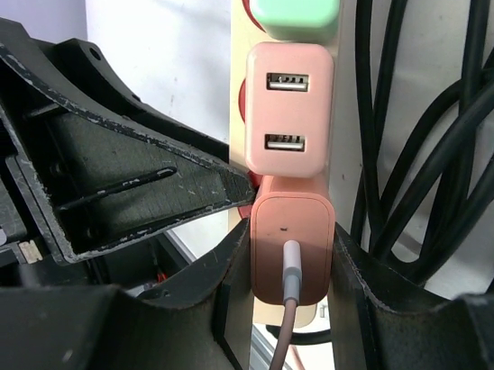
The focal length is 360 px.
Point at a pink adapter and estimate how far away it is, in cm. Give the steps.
Location: (289, 75)
Edge pixels: (284, 175), (291, 43)
Size in the image = sqrt((291 - 284)^2 + (175 - 43)^2) = 132 px
Actual size: about 4.0 cm
Depth = focal length * actual size / size in the image = 360 * 4.0 / 132 = 10.9 cm
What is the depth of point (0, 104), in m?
0.131
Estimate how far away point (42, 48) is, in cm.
16.9
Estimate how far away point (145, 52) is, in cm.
36.6
